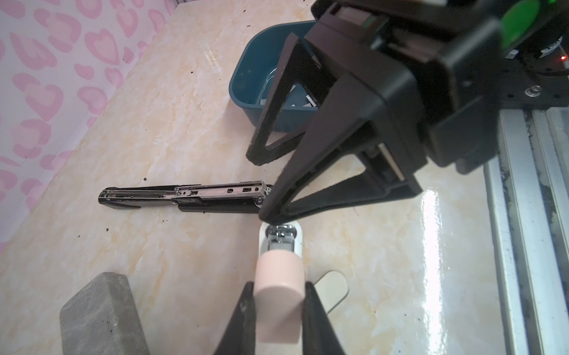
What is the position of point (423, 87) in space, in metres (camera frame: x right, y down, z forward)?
(0.043, -0.026, 0.065)

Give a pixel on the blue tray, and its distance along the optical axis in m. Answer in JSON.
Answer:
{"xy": [244, 94], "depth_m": 0.315}

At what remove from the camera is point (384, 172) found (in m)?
0.096

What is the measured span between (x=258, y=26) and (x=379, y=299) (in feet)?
1.733

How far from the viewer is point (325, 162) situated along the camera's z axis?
82 millimetres

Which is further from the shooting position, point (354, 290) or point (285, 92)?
point (354, 290)

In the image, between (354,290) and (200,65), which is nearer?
(354,290)

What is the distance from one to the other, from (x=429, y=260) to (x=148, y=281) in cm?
33.4

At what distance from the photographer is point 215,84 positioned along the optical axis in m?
0.406

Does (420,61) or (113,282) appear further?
(113,282)

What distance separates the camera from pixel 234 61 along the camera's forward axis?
42.5 cm

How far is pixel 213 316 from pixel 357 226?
0.626 ft

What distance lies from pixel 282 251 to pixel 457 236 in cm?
21.9

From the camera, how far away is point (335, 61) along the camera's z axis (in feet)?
0.256

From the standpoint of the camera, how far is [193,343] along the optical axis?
0.222m

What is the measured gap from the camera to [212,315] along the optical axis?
9.05 inches

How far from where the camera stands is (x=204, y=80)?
419 millimetres

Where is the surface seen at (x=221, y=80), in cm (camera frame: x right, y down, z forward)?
(-13.0, -18.5, 40.8)
